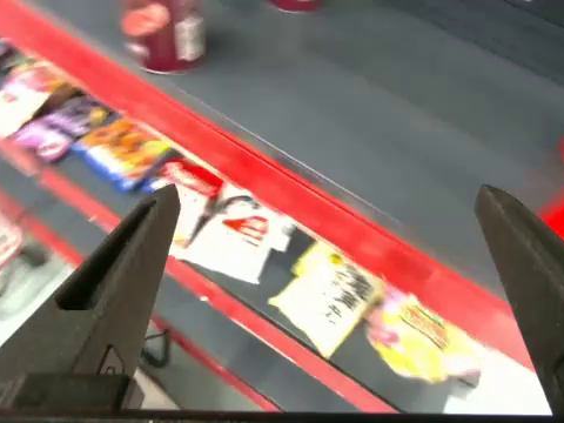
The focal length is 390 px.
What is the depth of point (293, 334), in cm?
65.6
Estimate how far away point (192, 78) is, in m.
0.340
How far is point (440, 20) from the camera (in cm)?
45.8
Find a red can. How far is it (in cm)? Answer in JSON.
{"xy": [162, 22], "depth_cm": 29.9}
